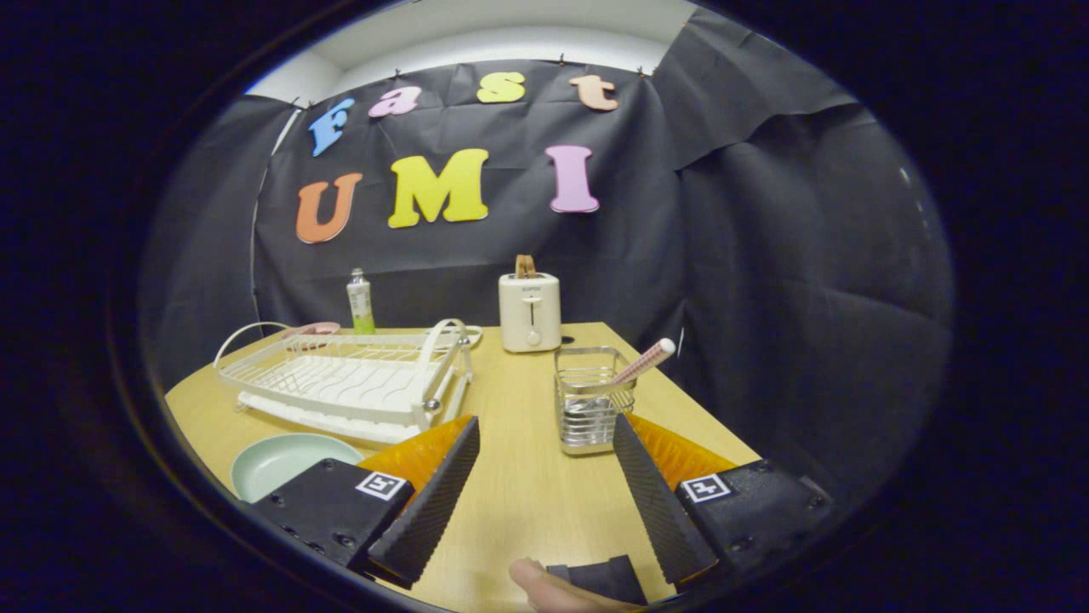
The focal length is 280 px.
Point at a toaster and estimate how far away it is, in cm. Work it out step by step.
Location: (530, 311)
Edges: (499, 314), (560, 311)
Span in pixels = sqrt((560 - 499)^2 + (314 - 311)^2) = 61 px
Physical span ≈ 12.1 cm
Depth = focal length * physical span / span in pixels = 280 * 12.1 / 61 = 55.5 cm
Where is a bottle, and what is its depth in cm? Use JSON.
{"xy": [361, 300], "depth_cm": 55.5}
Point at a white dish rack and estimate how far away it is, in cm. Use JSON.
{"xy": [340, 379], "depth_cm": 35.0}
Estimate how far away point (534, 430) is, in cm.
29.7
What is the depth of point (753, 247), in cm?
54.7
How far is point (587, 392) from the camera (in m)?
0.23
